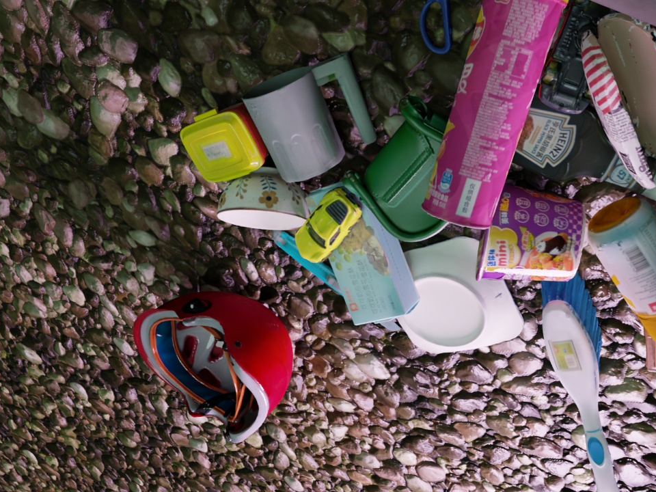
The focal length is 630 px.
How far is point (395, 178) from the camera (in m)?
0.63
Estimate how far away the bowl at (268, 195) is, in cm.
76.4
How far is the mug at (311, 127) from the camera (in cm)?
69.0
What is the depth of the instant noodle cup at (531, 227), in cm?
65.7
